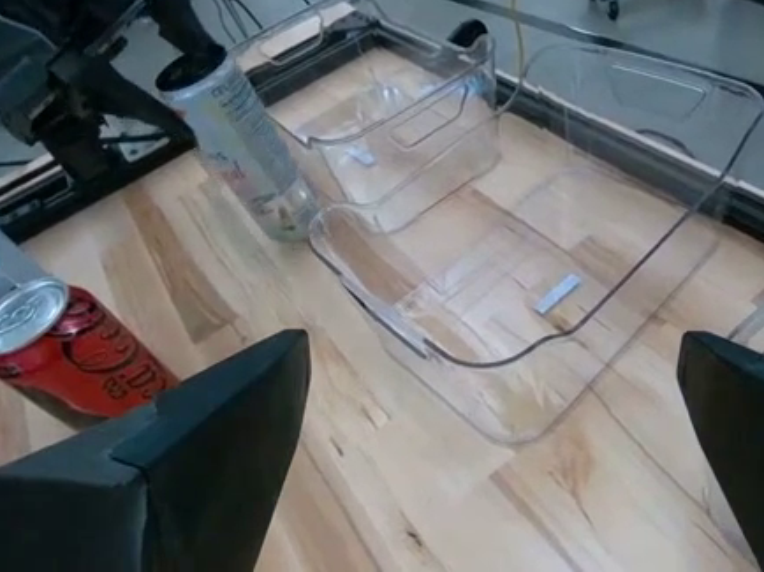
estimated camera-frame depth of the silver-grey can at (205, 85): 0.392 m
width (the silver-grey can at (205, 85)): 0.059 m
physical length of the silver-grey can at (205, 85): 0.168 m
